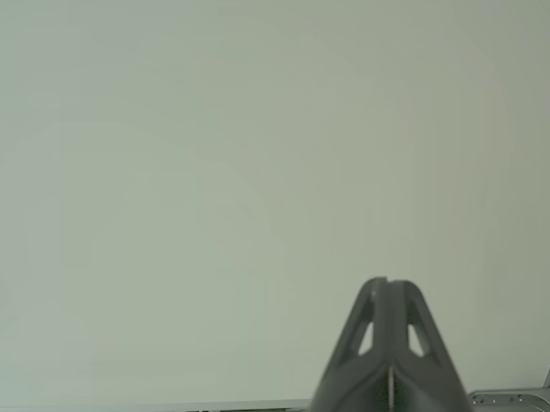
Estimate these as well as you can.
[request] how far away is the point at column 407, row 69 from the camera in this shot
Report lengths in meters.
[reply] 0.564 m, roughly.
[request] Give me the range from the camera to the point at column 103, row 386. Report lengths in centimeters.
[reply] 86.1 cm or so.
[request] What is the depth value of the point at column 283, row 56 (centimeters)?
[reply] Depth: 57.7 cm.
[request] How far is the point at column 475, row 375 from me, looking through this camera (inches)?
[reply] About 30.8 in from the camera.
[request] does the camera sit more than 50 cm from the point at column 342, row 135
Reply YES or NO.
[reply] YES
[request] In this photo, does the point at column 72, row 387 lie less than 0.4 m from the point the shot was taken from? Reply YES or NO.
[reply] NO
